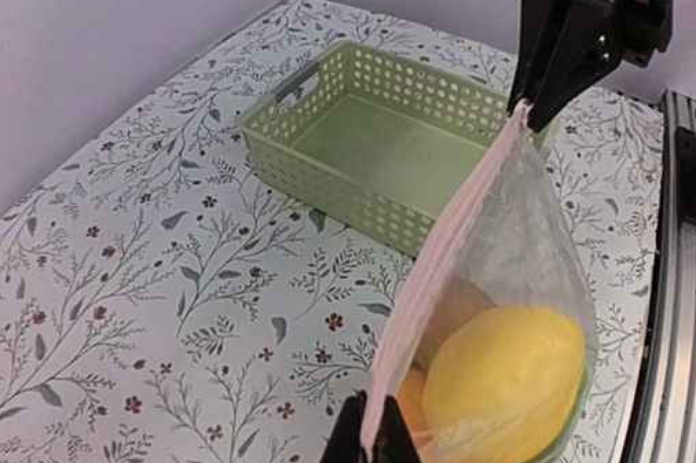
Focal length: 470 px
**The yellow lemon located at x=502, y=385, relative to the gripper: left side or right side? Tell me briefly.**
Confirmed: right.

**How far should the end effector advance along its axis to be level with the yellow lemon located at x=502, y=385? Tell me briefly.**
Roughly 6.0 centimetres ahead of the tips.

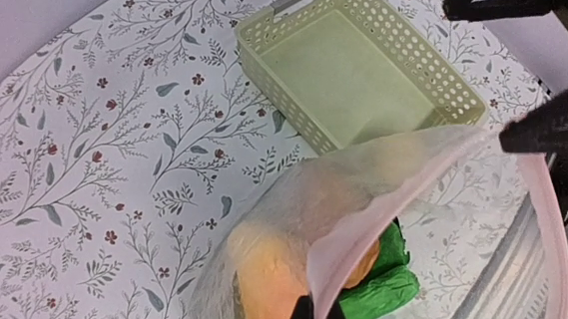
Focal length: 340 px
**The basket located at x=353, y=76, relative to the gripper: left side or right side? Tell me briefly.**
Confirmed: right.

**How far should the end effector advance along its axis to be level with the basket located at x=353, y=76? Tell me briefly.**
Roughly 41.5 centimetres ahead of the tips.

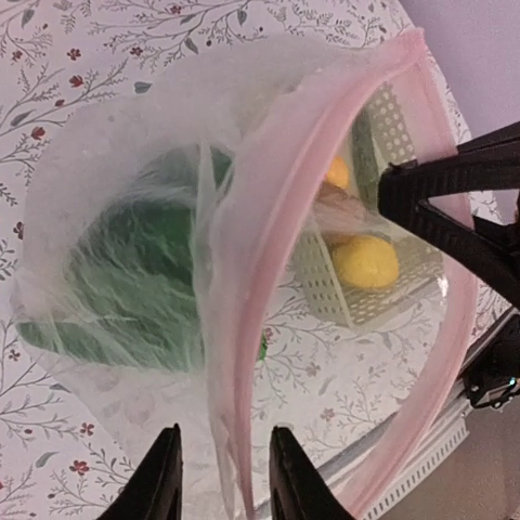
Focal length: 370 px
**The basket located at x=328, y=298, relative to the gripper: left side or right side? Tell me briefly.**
Confirmed: right.

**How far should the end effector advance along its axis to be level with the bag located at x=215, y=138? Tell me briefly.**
Roughly 35.2 centimetres ahead of the tips.

